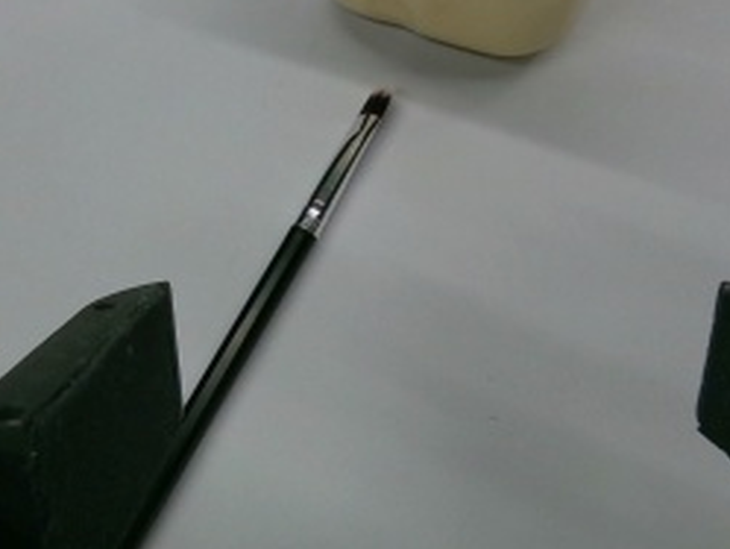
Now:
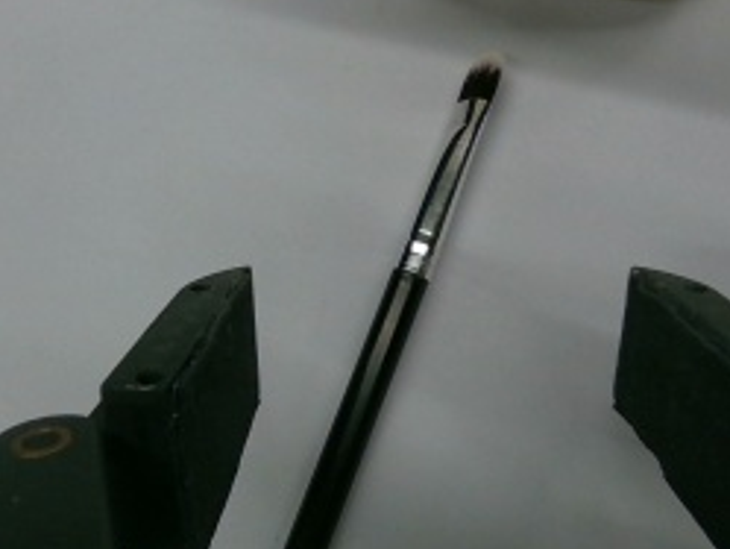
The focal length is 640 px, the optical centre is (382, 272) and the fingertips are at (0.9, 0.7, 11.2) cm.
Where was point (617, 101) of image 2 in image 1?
[475, 129]
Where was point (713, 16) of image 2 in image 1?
[555, 77]
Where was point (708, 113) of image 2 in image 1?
[540, 144]
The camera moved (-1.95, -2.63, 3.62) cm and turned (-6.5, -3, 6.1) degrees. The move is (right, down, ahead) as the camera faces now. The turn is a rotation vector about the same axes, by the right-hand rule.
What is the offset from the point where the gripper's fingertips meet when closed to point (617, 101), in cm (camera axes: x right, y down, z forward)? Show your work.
Match in image 1: (475, 129)
Lens distortion: small
Without the rotation = (475, 129) rotated by (6.5, 3, -6.1) degrees = (493, 38)
Disparity in x = 493 - 617 = -124 px
Pixels from centre = 493 - 382 = 111 px
Depth = (focal length × move right - pixels from centre × move ahead) / disparity = (640 × (-1.95) - 111 × 3.62) / (-124) = (-1248 - 401.82) / (-124) = -1649.82 / (-124) = 13.3 cm
Right of the camera = (x - centre x) × depth / focal length = (617 - 382) × 13.3 / 640 = 4.9 cm
Down from the camera = (y - centre y) × depth / focal length = (101 - 272) × 13.3 / 640 = -3.6 cm
Offset = (right, down, depth) - fingertips = (4.9, -3.6, 13.3) - (0.9, 0.7, 11.2) = (4.0, -4.3, 2.1) cm
Between the fingers? no
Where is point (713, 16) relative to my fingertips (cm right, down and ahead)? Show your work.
Match in image 1: (555, 77)
Lens distortion: small
Without the rotation = (555, 77) rotated by (6.5, 3, -6.1) degrees = (573, -30)
Disparity in x = 573 - 713 = -140 px
Pixels from centre = 573 - 382 = 191 px
Depth = (focal length × move right - pixels from centre × move ahead) / disparity = (640 × (-1.95) - 191 × 3.62) / (-140) = (-1248 - 691.42) / (-140) = -1939.42 / (-140) = 13.9 cm
Right of the camera = (x - centre x) × depth / focal length = (713 - 382) × 13.9 / 640 = 7.2 cm
Down from the camera = (y - centre y) × depth / focal length = (16 - 272) × 13.9 / 640 = -5.6 cm
Offset = (right, down, depth) - fingertips = (7.2, -5.6, 13.9) - (0.9, 0.7, 11.2) = (6.3, -6.3, 2.7) cm
Between the fingers? no
